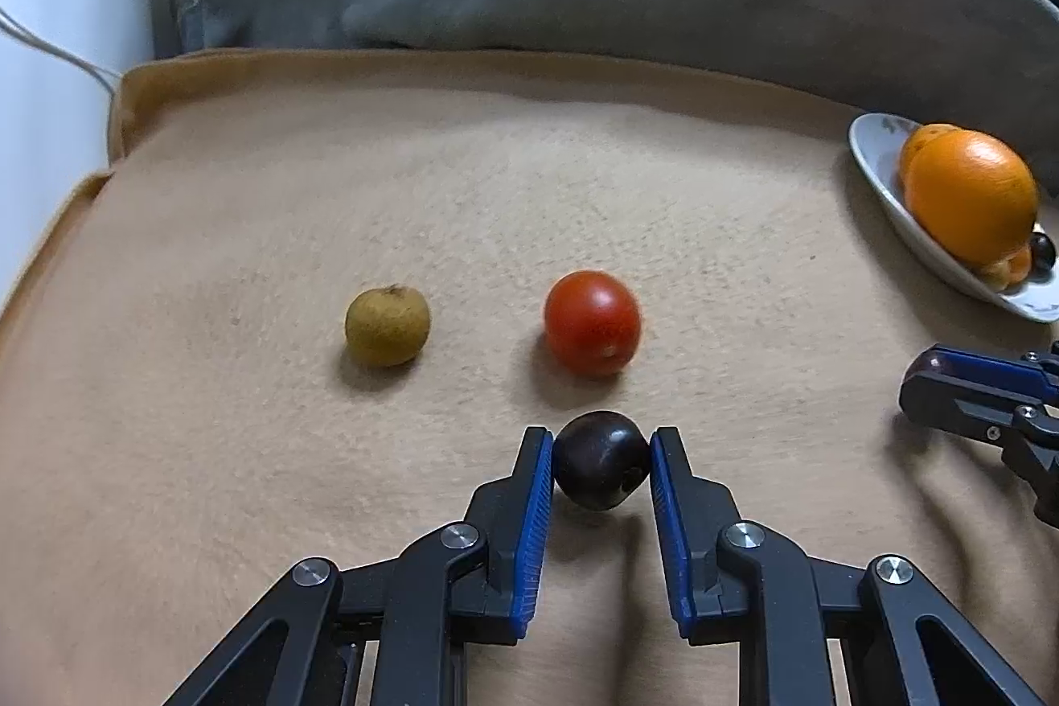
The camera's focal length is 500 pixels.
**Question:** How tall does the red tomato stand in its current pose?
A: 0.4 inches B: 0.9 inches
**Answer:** B: 0.9 inches

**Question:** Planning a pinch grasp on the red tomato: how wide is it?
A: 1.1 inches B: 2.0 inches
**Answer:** A: 1.1 inches

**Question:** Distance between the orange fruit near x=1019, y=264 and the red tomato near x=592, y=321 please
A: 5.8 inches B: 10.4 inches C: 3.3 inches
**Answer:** B: 10.4 inches

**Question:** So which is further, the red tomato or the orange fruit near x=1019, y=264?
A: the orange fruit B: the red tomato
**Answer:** A: the orange fruit

